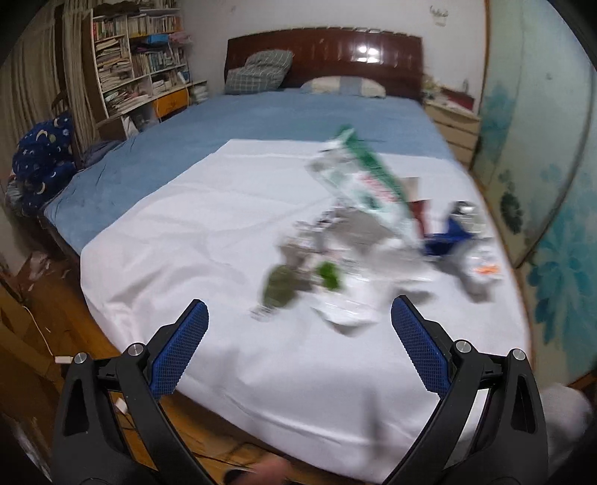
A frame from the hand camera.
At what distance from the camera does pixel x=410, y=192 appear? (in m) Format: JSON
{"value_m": 0.279}
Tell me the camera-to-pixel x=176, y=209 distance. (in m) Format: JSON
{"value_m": 0.407}
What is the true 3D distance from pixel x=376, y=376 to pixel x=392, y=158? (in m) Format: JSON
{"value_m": 0.548}
